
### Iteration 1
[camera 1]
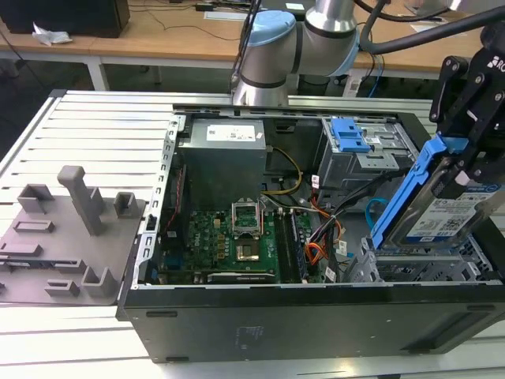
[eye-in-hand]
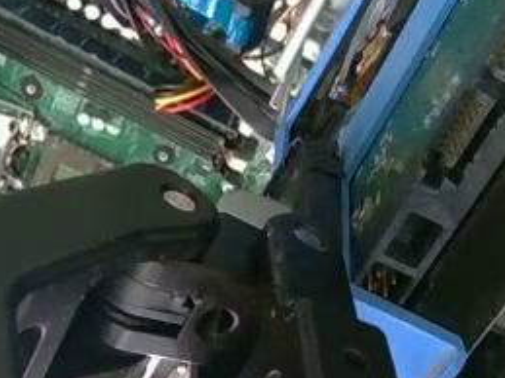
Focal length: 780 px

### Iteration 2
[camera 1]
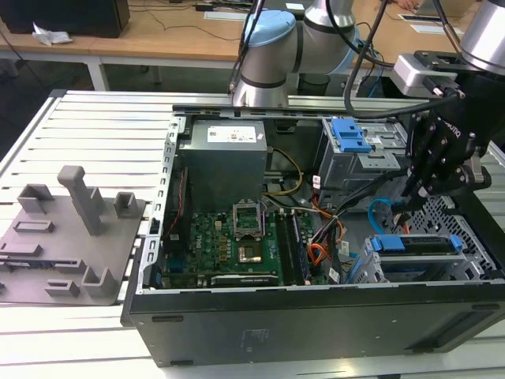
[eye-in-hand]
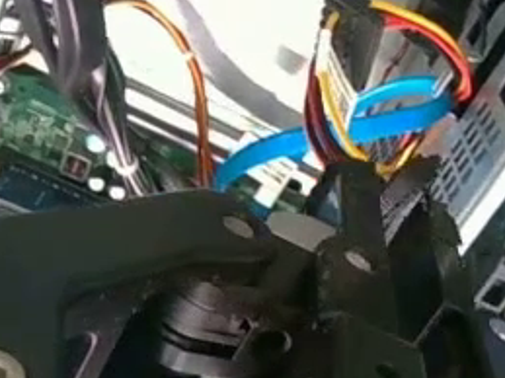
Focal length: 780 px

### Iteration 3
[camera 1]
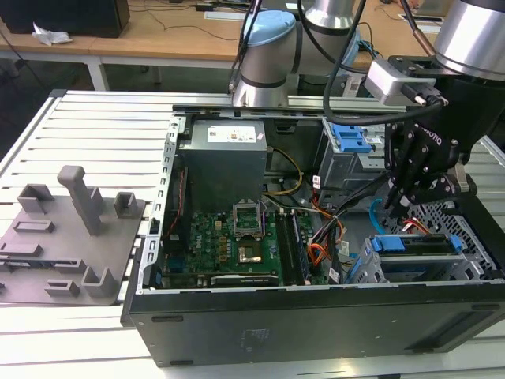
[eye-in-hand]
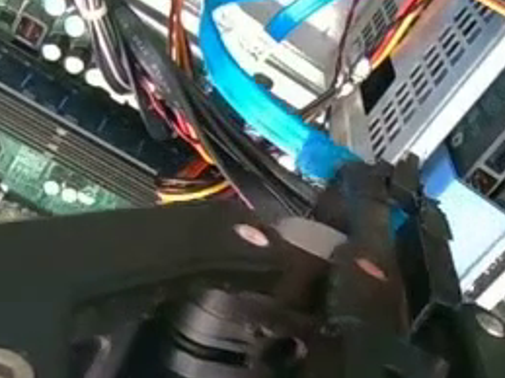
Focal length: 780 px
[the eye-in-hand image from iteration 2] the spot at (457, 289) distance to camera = 129mm
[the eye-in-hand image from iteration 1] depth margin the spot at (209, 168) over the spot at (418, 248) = 309mm
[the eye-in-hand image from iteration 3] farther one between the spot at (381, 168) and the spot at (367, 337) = the spot at (381, 168)
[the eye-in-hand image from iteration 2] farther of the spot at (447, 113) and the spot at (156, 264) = the spot at (447, 113)
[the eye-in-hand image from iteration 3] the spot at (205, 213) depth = 112mm
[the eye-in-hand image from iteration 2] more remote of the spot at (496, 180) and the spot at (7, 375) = the spot at (496, 180)
